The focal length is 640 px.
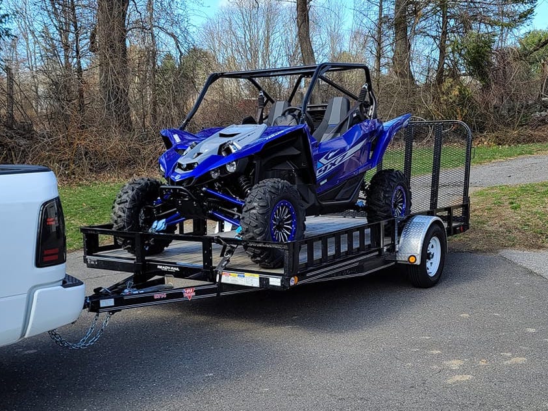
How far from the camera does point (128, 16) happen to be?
18687 mm

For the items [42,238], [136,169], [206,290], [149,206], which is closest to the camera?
[42,238]

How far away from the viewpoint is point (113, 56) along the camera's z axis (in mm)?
18069

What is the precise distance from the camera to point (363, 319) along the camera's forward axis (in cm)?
595

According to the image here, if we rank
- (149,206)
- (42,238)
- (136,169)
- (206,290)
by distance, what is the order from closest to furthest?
(42,238)
(206,290)
(149,206)
(136,169)

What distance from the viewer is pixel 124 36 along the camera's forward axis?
60.4ft

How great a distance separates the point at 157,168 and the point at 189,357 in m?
12.4

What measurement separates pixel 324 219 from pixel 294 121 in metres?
2.56

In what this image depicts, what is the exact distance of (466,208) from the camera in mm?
8804

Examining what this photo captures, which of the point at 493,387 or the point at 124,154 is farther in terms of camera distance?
the point at 124,154

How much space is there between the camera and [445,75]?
22.0 m

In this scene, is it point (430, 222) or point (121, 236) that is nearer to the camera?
point (121, 236)

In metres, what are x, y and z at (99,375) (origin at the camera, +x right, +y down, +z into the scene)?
(-1.26, 1.23, 4.63)

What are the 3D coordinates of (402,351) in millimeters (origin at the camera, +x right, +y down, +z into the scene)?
(1018, 1160, 5021)

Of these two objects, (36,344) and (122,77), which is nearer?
(36,344)

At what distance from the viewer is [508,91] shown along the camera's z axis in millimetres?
22202

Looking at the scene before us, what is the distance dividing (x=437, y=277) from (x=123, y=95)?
42.8ft

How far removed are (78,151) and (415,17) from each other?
12677 mm

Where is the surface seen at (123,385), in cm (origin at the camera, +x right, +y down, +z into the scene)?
(-104, 124, 442)

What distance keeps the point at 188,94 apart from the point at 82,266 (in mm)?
11112

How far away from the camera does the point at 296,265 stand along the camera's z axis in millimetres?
5188

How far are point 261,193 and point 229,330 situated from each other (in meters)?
1.29

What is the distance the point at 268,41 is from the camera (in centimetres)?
2616
